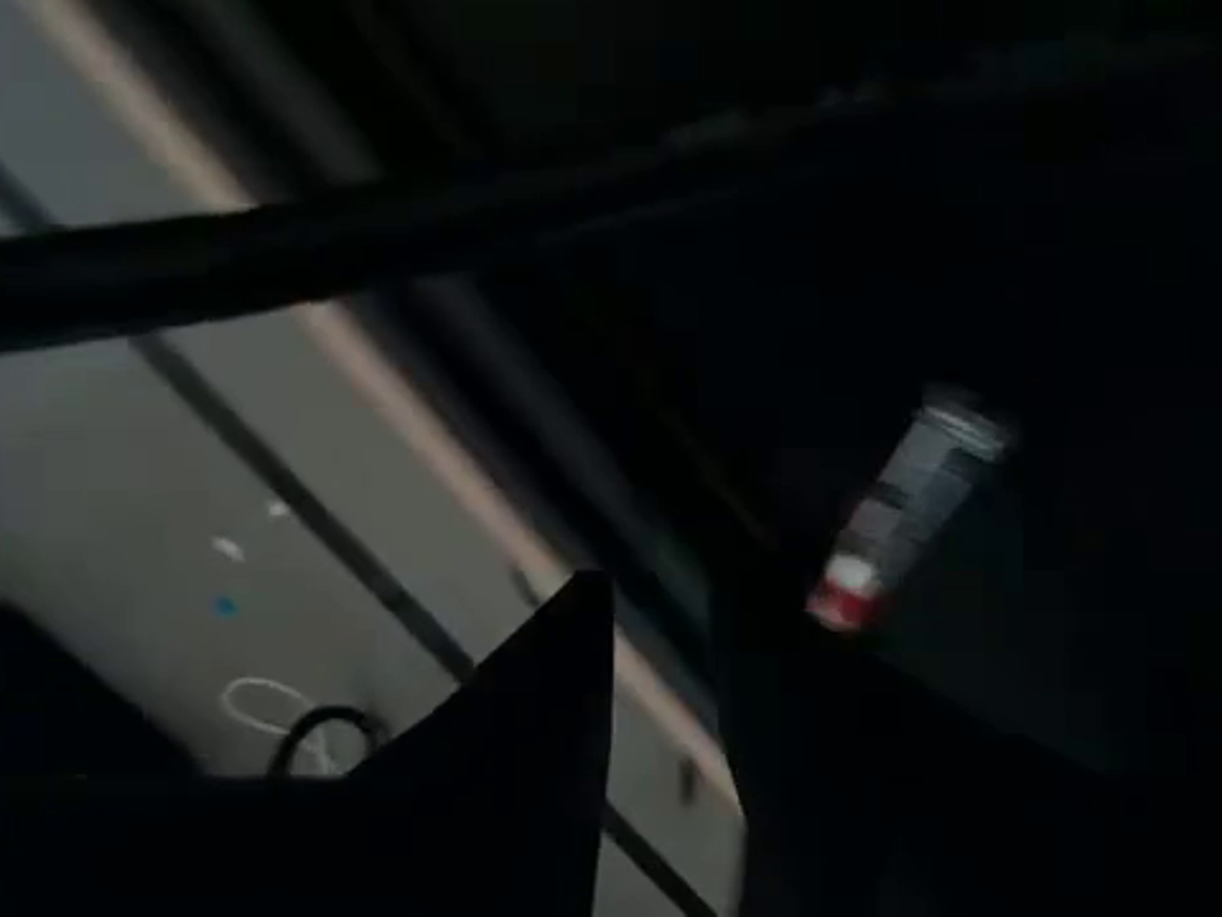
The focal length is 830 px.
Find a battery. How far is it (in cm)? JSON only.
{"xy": [899, 500], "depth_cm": 11.1}
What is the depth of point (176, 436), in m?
1.402
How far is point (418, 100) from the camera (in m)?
0.102
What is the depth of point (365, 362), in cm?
11.1
